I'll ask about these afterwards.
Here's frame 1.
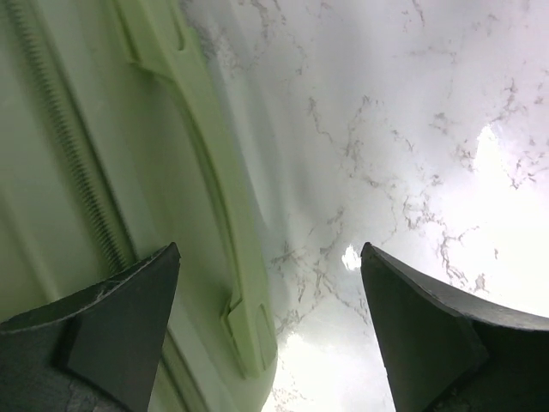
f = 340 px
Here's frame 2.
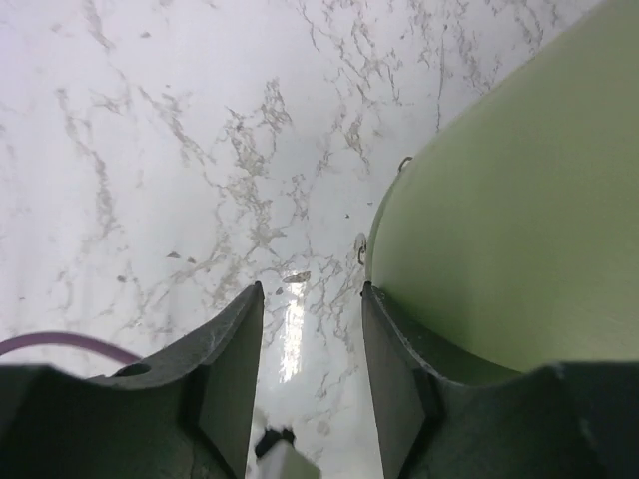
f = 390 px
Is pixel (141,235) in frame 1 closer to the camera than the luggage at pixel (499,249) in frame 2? no
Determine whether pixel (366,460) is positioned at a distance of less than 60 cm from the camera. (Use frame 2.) yes
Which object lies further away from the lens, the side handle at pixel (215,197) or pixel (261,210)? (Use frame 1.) pixel (261,210)
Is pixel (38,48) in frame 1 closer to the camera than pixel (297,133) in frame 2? yes
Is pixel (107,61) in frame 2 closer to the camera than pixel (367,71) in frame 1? no
